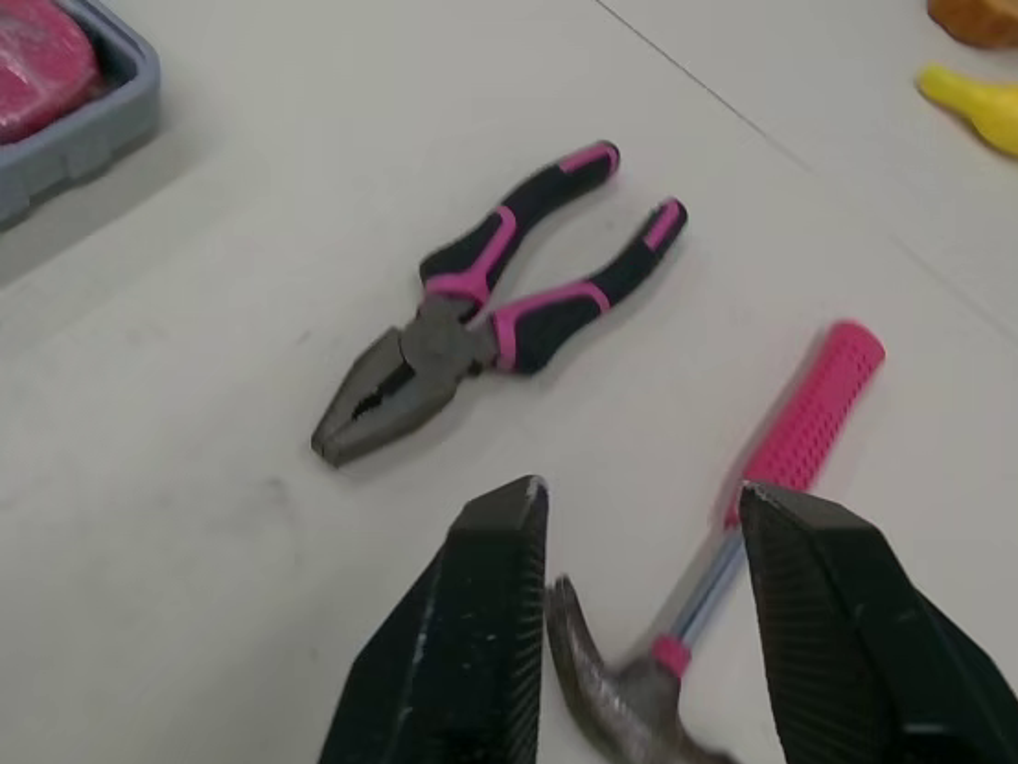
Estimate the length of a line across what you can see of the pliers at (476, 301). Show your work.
Physical span ≈ 4.8 cm
Edges: (435, 252), (535, 370)
Apparent span = sqrt((535 - 435)^2 + (370 - 252)^2) = 155 px
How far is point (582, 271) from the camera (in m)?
0.25
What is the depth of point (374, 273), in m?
0.22
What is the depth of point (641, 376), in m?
0.24
